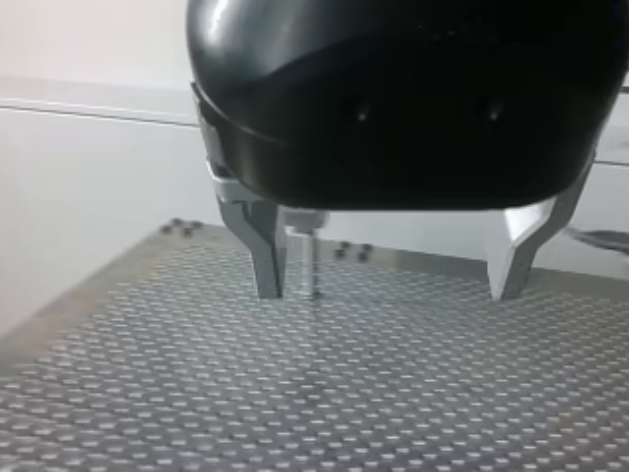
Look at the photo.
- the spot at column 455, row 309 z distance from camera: 24.8 inches.
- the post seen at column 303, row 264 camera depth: 28.5 inches.
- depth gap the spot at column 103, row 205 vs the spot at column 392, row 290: 32.7 inches.
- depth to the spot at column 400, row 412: 18.7 inches.
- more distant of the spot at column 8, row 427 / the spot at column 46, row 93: The spot at column 46, row 93.
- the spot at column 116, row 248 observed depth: 60.6 inches.
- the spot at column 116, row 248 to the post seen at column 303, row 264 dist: 37.3 inches.
